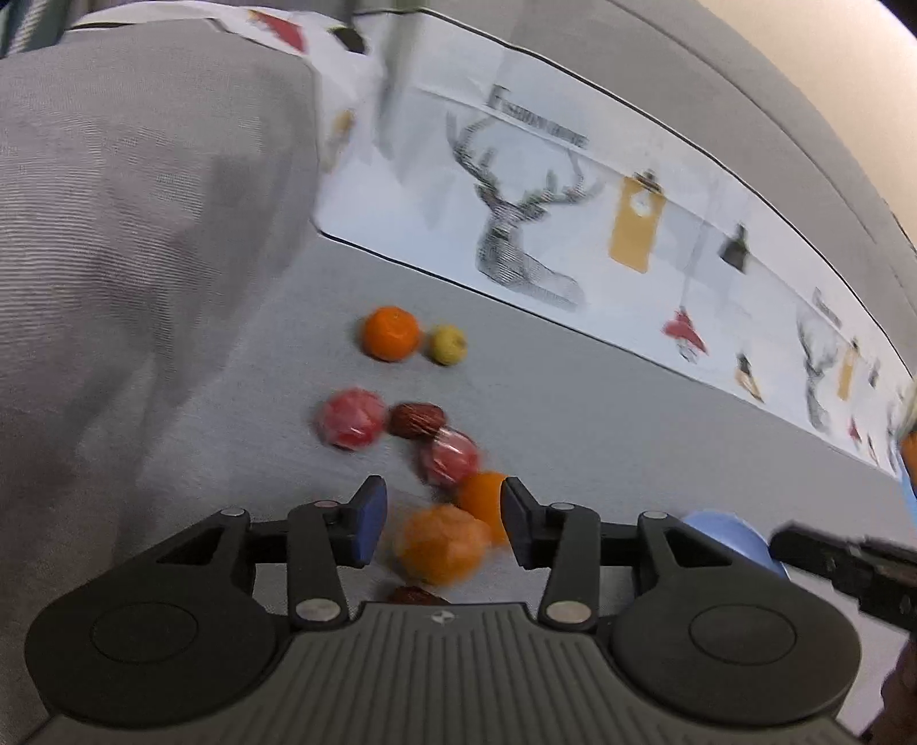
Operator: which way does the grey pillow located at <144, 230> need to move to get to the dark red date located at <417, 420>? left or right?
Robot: Right
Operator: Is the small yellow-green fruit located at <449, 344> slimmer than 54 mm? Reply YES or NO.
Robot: YES
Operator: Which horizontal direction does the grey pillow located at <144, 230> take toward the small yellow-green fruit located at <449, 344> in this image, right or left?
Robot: Right
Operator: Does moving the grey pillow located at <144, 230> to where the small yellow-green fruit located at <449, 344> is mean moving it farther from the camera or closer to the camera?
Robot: Farther
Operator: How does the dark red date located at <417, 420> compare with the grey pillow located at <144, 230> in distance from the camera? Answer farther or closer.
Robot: Farther
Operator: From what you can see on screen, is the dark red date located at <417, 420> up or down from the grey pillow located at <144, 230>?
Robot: Down
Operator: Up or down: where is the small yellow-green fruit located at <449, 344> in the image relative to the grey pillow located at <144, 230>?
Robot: Down
